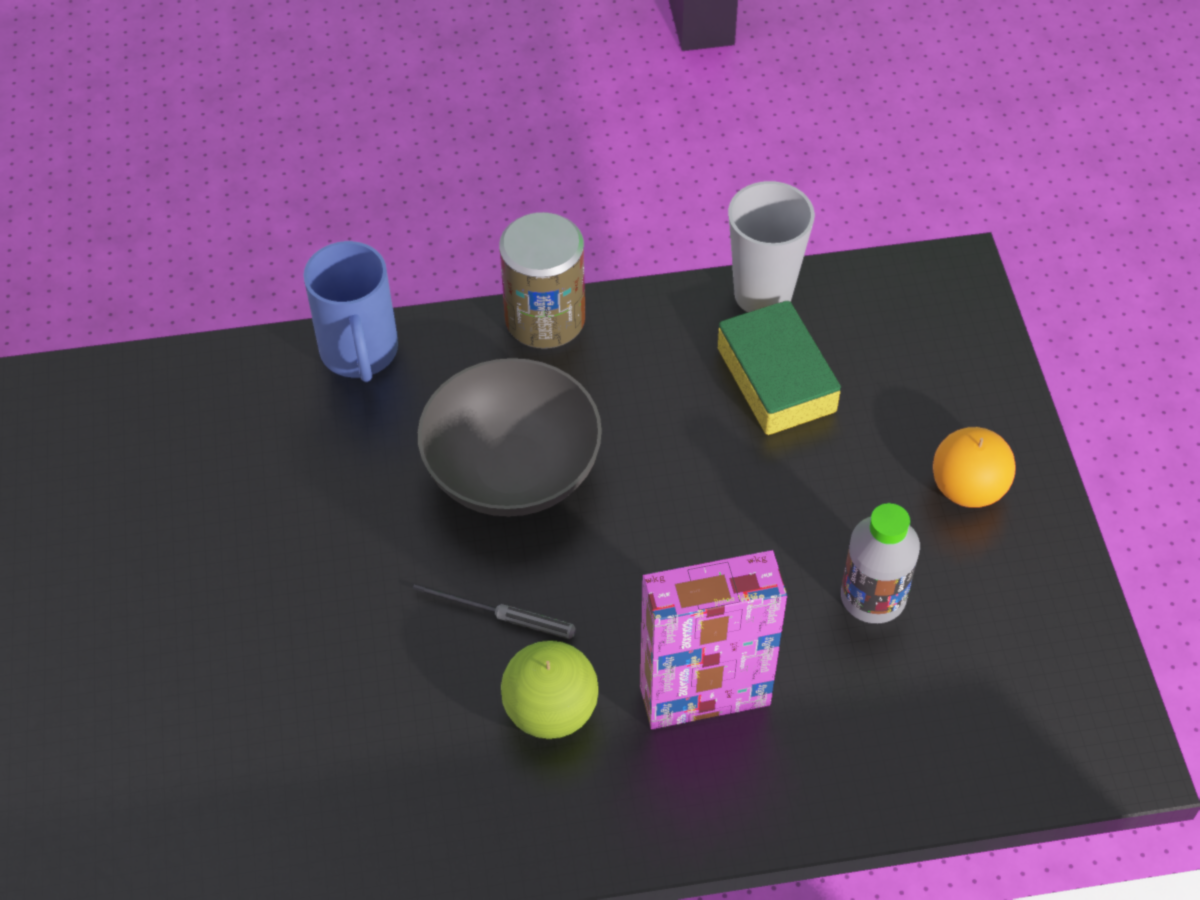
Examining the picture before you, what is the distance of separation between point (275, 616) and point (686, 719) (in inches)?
13.88

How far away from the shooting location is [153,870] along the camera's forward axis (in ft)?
4.676

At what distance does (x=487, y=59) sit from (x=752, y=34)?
41.3cm

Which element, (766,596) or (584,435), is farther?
(584,435)

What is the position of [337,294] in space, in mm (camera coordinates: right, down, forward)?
(-238, -141, 1694)

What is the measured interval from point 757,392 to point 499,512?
256 millimetres

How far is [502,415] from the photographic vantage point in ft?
5.424

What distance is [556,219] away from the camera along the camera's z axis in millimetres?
1650

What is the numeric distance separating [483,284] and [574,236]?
0.988m

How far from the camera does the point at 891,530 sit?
145.7cm

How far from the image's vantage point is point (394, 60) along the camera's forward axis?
2.869 m

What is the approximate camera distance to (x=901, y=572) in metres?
1.480

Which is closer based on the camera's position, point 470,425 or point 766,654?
point 766,654

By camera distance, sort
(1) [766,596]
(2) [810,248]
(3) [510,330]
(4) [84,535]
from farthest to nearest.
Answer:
(2) [810,248] → (3) [510,330] → (4) [84,535] → (1) [766,596]

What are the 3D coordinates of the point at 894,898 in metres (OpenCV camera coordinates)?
(0.332, 0.505, 2.104)

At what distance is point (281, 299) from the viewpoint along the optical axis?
2.602 meters

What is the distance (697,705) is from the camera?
147.2cm
